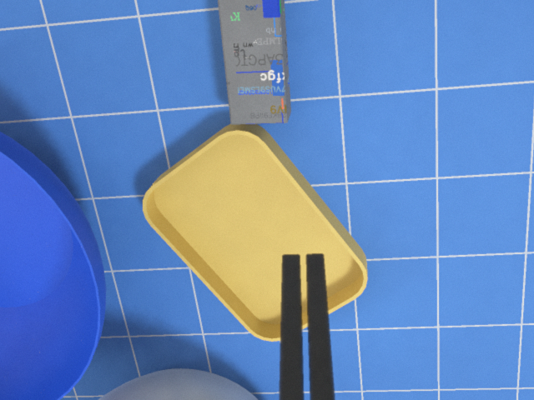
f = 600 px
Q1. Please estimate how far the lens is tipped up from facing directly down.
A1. 26°

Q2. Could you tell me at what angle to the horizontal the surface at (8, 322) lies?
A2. 40°

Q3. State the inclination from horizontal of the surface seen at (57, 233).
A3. 0°

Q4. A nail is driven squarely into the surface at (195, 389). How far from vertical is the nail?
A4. 73°

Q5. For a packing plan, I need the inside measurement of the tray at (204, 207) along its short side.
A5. 0.07 meters

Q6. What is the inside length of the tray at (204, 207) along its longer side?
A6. 0.11 meters

